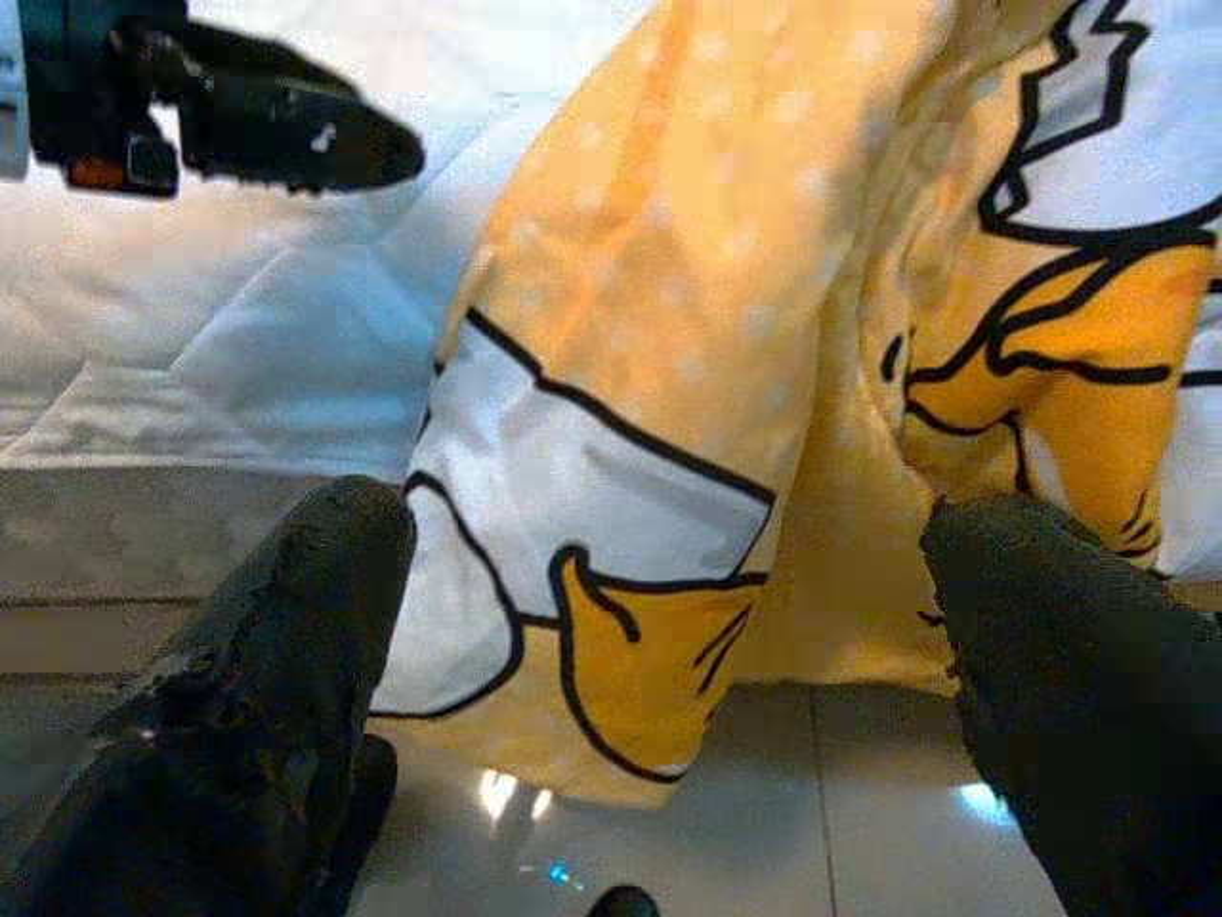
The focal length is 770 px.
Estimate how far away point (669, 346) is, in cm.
27.0
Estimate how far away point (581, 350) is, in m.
0.292
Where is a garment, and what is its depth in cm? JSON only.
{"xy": [833, 266], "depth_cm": 25.0}
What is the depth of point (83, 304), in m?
0.335
